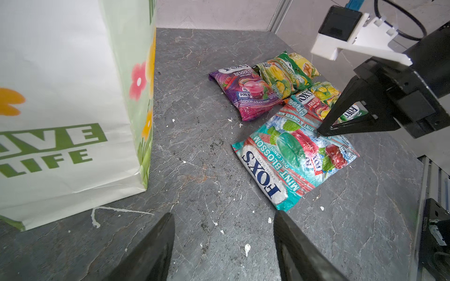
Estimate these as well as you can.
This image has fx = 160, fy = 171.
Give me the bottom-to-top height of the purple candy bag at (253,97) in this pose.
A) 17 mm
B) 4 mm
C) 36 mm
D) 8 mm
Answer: C) 36 mm
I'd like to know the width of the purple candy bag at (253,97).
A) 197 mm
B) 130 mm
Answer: B) 130 mm
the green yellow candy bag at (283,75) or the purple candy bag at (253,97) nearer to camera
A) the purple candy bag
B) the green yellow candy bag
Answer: A) the purple candy bag
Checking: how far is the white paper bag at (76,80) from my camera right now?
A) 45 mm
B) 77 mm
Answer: B) 77 mm
